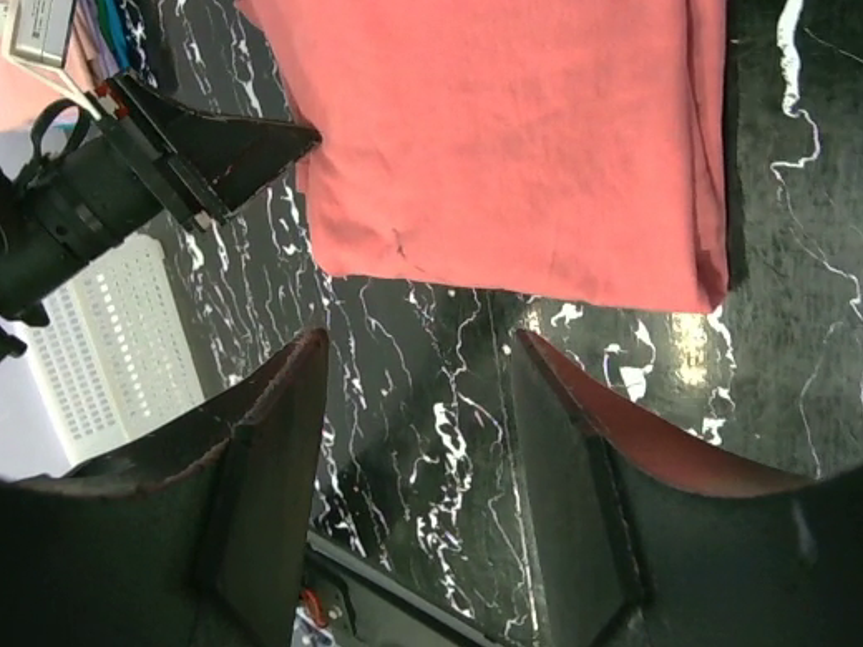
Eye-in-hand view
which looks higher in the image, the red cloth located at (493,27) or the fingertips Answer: the red cloth located at (493,27)
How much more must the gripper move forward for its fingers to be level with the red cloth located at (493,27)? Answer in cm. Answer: 18.7 cm
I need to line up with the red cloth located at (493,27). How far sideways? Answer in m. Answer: 0.033 m right
